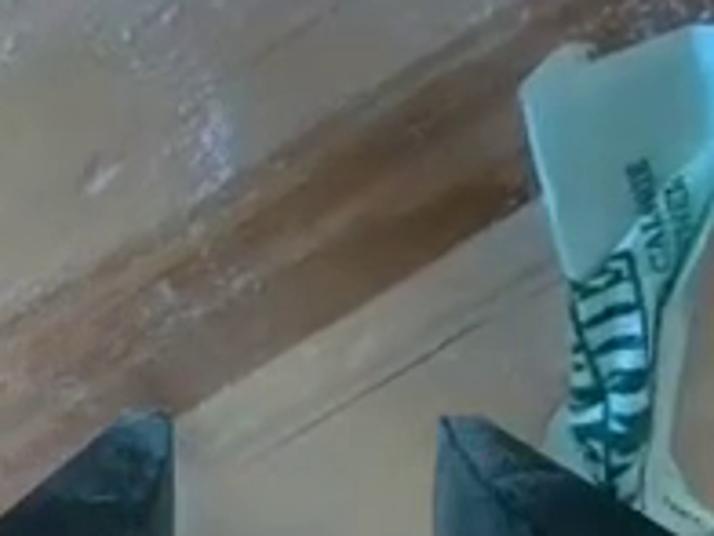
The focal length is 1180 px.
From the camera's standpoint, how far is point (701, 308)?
11.0 centimetres

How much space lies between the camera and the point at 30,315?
0.327 ft

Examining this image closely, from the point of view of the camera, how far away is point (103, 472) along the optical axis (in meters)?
0.09

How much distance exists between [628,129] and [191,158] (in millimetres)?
35

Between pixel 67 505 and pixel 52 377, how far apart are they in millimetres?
22

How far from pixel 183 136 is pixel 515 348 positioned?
36 mm

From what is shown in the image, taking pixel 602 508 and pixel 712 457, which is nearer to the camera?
pixel 602 508

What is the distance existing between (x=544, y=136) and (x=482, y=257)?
1.2 centimetres

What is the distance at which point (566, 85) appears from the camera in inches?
3.85

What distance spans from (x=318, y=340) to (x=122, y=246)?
0.064 ft

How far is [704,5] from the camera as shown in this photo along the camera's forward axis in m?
0.10

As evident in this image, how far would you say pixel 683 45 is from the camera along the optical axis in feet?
0.32

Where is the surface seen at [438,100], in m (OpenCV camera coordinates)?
(0.006, -0.014, 0.098)

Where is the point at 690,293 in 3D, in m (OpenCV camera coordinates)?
(0.028, 0.002, 0.107)

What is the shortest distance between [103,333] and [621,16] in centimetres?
5.0

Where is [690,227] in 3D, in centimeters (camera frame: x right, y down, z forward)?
(2.7, -0.3, 10.2)

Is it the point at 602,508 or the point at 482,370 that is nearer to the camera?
the point at 602,508

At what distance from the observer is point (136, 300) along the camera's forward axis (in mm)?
101

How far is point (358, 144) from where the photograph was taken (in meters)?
0.10

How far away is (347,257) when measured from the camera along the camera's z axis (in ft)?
0.34
